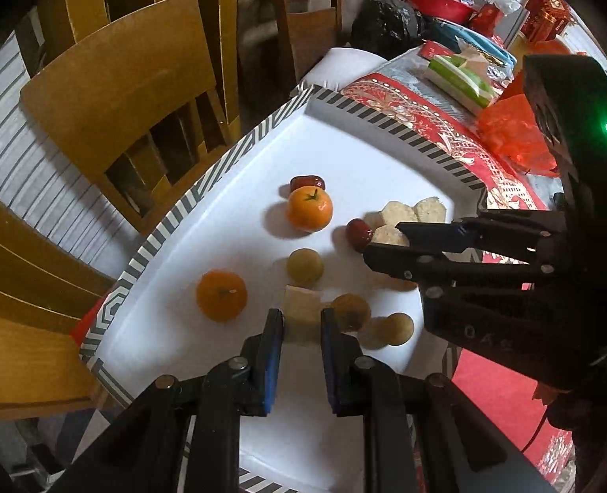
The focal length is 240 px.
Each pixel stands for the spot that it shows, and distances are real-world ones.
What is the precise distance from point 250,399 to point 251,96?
2.960 ft

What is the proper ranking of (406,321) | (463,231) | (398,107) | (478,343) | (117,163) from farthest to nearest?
(117,163) > (398,107) > (406,321) > (463,231) > (478,343)

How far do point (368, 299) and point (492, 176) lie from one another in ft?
0.991

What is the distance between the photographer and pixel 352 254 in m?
0.189

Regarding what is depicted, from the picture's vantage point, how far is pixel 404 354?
0.162 meters

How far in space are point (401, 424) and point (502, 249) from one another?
0.122m

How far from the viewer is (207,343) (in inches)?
5.83

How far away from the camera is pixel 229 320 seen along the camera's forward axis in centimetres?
14.2

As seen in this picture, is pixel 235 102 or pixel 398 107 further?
pixel 235 102

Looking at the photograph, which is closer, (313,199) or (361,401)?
(361,401)

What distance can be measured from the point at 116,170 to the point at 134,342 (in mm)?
508

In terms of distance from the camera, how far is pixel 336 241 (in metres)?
0.192

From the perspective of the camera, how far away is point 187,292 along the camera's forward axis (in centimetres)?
16.0

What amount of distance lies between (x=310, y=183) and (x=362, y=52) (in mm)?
832

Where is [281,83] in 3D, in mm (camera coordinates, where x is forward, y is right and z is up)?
(656, -70, 528)

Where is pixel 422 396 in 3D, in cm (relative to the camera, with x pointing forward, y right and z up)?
(6.3, 4.0, -5.0)

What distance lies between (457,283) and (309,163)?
173mm

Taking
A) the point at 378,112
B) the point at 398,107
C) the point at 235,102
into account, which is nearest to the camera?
the point at 378,112

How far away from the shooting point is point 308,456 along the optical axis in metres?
0.123

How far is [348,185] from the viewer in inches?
8.53

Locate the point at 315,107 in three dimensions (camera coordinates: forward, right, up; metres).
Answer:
(0.244, 0.014, 0.158)

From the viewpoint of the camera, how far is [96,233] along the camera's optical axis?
0.461 metres

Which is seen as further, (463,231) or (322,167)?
(322,167)
